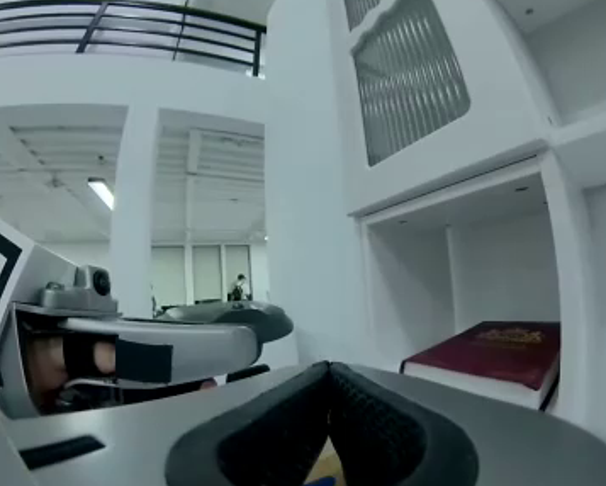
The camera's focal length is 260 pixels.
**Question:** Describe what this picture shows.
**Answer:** A gripper's view of a white cabinet with a dark red book on an open shelf, with a large white room and a black railing in the background.

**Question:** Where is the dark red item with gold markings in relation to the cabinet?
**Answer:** It is lying on the open shelf of the white cabinet, below the glass-panelled door.

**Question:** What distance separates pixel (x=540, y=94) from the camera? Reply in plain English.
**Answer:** Pixel (x=540, y=94) sits 6.8in from the camera.

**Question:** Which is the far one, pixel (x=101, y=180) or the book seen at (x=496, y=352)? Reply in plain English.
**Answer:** Comparing the book seen at (x=496, y=352) and pixel (x=101, y=180), the more distant object is pixel (x=101, y=180).

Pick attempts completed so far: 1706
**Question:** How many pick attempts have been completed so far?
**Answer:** 1706 pick attempts have been completed so far.

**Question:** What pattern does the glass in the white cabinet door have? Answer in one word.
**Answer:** Ribbed

